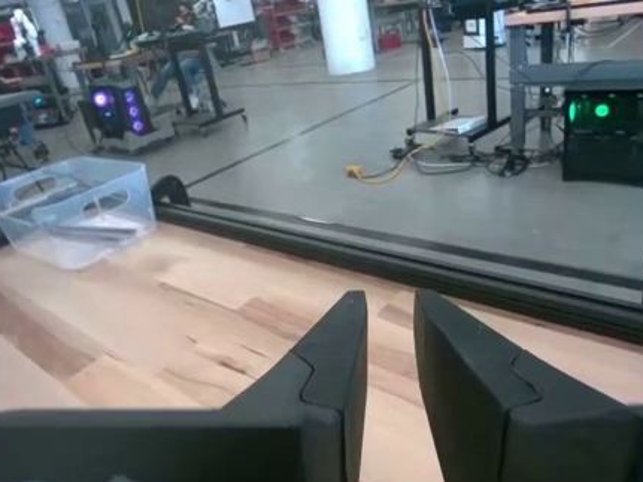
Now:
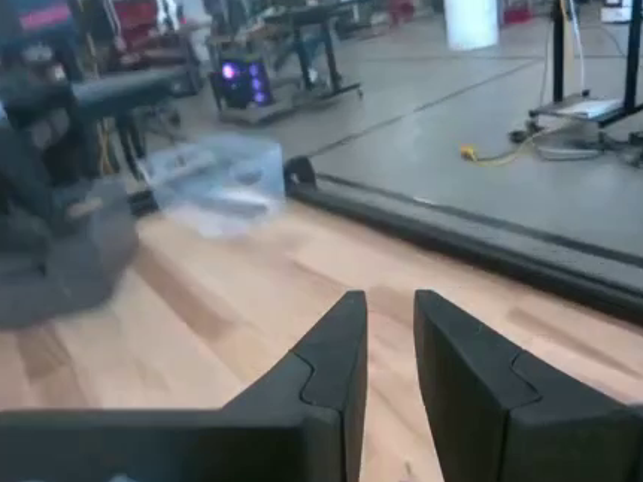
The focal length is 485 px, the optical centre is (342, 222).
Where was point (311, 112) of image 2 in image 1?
[193, 139]
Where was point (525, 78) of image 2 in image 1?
[401, 99]
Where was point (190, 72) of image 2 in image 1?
[56, 100]
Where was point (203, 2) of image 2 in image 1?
[69, 27]
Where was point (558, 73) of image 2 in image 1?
[429, 94]
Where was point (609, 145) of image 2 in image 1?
[478, 157]
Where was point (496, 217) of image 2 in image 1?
[383, 231]
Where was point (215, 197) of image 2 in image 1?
[74, 225]
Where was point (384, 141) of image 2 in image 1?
[271, 164]
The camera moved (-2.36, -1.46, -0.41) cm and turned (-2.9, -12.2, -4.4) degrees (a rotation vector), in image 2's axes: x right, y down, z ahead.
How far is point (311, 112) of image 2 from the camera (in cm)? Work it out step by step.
Match in image 1: (193, 139)
Lens distortion: small
Corrected for the turn = (193, 139) rotated by (2.9, 12.2, 4.4) degrees = (307, 110)
Parallax in x = 307 - 311 = -4 px, too small to triangulate
Depth ≈ 431.5 cm
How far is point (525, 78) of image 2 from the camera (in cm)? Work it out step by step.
Match in image 1: (401, 99)
Lens distortion: small
Corrected for the turn = (401, 99) rotated by (2.9, 12.2, 4.4) degrees = (523, 74)
Parallax in y = 74 - 78 = -4 px, too small to triangulate
Depth ≈ 416.7 cm
